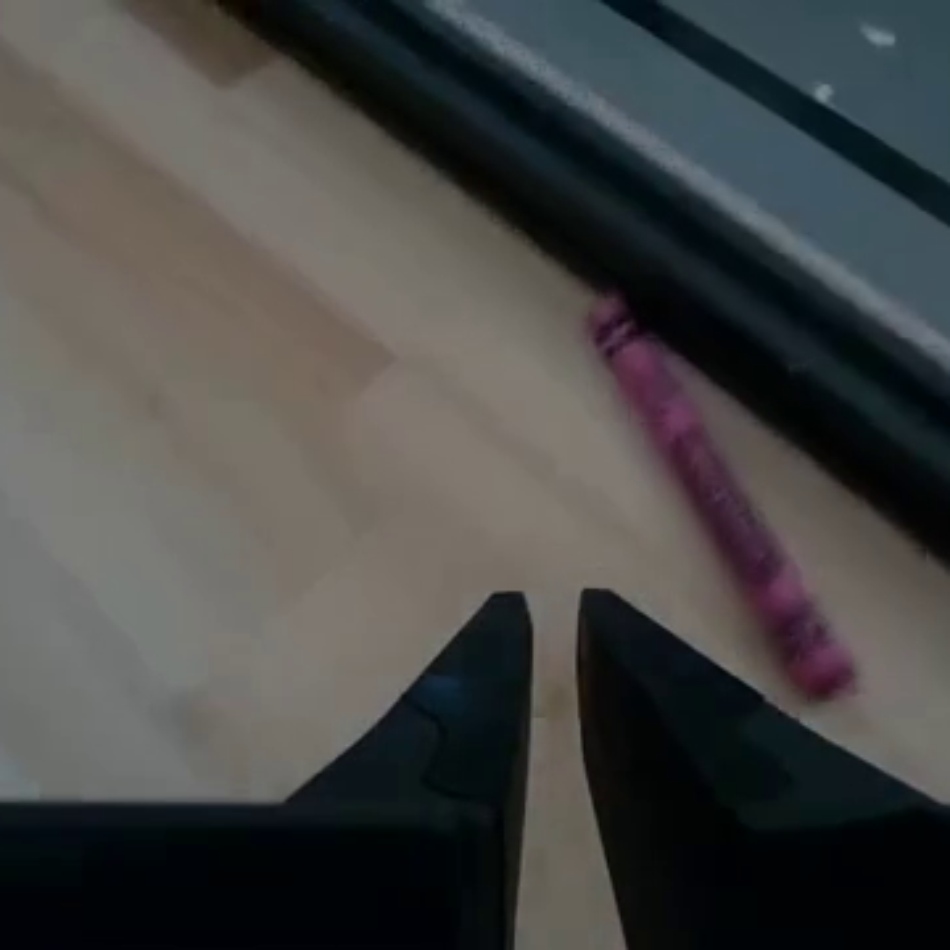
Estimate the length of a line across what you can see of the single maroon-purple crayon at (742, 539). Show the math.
Physical size ≈ 8.6 cm
Edges: (601, 300), (836, 697)
Apparent size = √((836 − 601)² + (697 − 300)²) = 461 px
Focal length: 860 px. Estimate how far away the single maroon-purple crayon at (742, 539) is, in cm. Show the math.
Distance = focal length × physical size ÷ apparent size = 860 × 8.6 ÷ 461 = 16.0 cm
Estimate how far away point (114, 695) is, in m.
0.140
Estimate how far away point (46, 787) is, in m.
0.134
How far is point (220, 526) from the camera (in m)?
0.153
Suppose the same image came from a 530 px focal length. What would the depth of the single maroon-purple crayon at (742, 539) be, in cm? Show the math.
Distance = focal length × physical size ÷ apparent size = 530 × 8.6 ÷ 461 = 9.9 cm
